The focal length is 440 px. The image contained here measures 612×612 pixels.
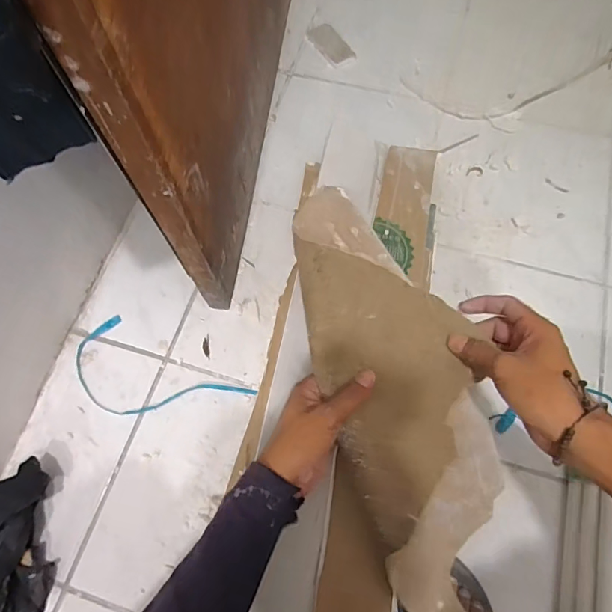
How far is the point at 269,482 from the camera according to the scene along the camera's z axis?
35.6 cm

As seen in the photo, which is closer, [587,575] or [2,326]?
[587,575]

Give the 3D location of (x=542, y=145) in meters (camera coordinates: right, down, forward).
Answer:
(0.419, -0.285, 0.775)

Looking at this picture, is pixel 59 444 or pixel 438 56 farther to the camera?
pixel 438 56

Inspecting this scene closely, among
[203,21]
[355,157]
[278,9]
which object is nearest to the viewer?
[203,21]

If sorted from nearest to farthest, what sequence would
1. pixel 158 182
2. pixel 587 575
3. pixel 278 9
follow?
pixel 158 182
pixel 587 575
pixel 278 9

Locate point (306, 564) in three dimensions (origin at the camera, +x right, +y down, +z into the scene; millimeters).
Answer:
(0, 279, 472)

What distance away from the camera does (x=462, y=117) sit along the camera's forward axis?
80.6cm

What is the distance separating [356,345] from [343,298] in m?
0.046

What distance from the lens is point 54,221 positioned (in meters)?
0.627

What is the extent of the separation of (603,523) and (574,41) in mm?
905

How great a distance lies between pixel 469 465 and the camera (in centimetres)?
44.7

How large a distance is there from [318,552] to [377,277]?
1.007ft

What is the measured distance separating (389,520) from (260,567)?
0.414 ft

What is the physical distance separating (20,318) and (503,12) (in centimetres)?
110.4

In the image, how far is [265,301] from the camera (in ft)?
2.227

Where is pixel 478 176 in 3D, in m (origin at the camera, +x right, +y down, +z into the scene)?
(0.298, -0.224, 0.754)

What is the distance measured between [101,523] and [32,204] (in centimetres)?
43.2

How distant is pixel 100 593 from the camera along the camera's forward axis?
53.7 centimetres

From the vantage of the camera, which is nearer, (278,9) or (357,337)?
(357,337)

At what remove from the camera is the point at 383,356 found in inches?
16.19

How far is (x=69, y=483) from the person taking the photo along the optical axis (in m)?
0.585

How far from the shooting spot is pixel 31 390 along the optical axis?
2.041ft
